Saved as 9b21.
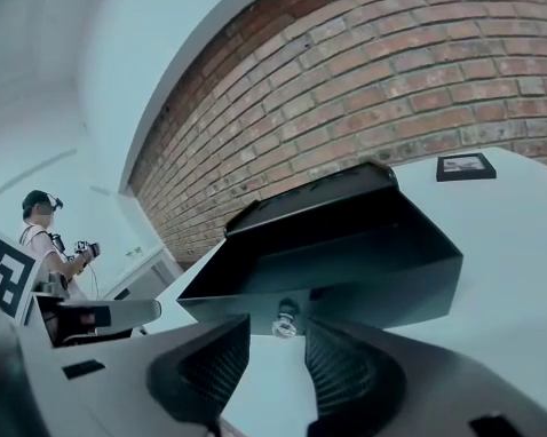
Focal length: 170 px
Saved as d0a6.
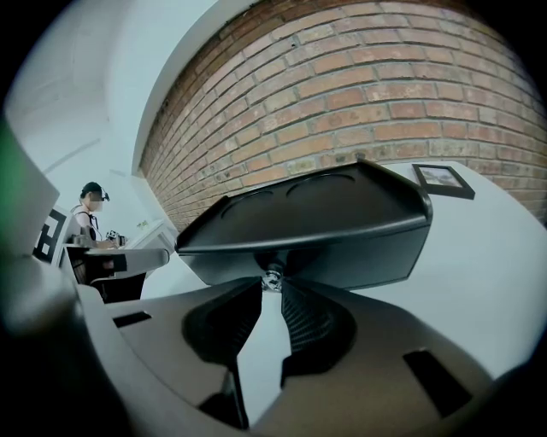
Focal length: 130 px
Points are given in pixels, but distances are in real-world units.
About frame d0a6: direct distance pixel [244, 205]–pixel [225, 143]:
0.482 m
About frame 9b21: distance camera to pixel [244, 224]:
0.261 m
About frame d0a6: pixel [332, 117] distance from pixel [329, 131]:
0.044 m
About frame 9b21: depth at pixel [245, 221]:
0.275 m
